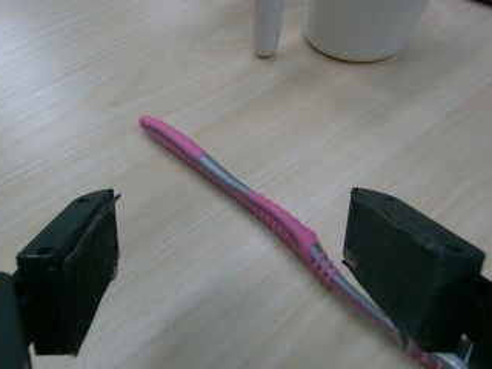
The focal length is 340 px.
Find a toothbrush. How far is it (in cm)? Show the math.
Location: (297, 234)
Opposite edges: (296, 251), (313, 231)
Span in the image = sqrt((313 - 296)^2 + (251 - 231)^2) = 26 px
Real span ≈ 1.1 cm
Distance = focal length * real span / span in the image = 340 * 1.1 / 26 = 14.4 cm
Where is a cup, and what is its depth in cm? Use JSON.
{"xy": [359, 29], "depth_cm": 20.3}
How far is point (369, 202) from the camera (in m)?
0.089
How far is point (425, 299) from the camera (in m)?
0.070
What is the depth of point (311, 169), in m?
0.173
